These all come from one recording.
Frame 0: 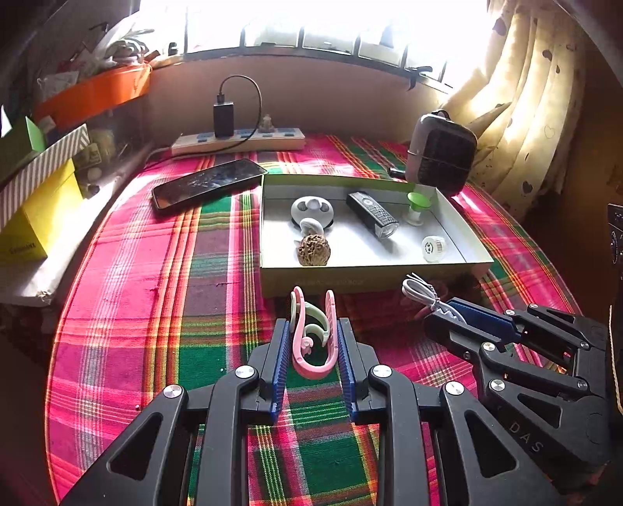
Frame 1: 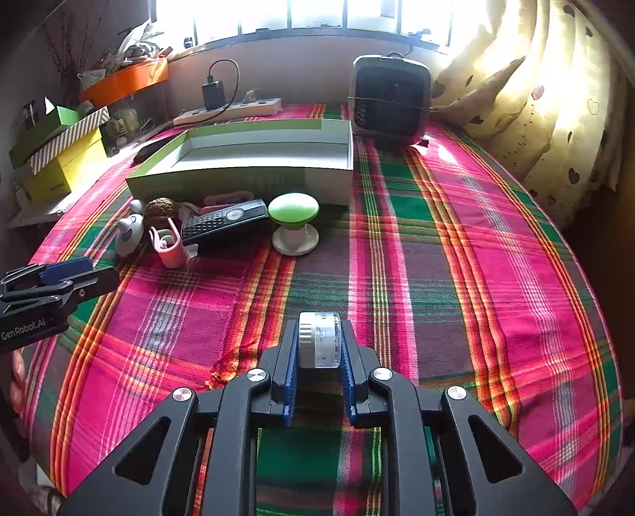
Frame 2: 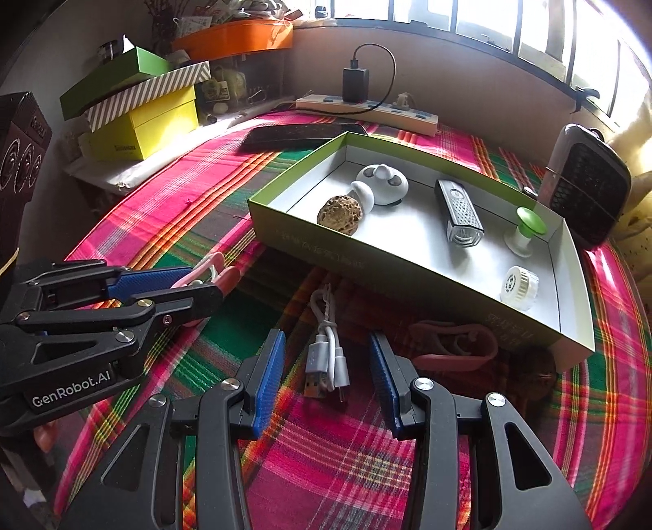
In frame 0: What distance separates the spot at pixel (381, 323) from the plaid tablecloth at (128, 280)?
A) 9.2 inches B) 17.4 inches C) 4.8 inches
A
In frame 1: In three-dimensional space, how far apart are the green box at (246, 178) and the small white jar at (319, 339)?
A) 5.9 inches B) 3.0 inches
A
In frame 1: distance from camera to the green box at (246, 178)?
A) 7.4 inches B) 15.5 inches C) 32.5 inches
A
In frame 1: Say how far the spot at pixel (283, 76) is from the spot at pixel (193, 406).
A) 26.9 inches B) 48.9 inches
A
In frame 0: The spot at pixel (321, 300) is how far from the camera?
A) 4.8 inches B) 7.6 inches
B
